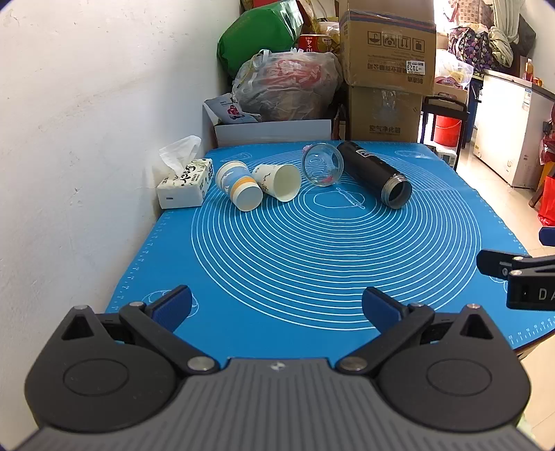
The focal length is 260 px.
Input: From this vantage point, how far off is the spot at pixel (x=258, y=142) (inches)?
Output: 30.4 in
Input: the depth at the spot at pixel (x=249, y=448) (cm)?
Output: 3.4 cm
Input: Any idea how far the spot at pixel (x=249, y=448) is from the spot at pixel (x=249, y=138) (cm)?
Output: 80.5 cm
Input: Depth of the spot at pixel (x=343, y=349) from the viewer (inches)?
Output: 9.5 in
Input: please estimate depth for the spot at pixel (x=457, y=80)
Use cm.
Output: 66.5 cm
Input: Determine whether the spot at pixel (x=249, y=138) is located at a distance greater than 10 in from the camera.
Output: yes
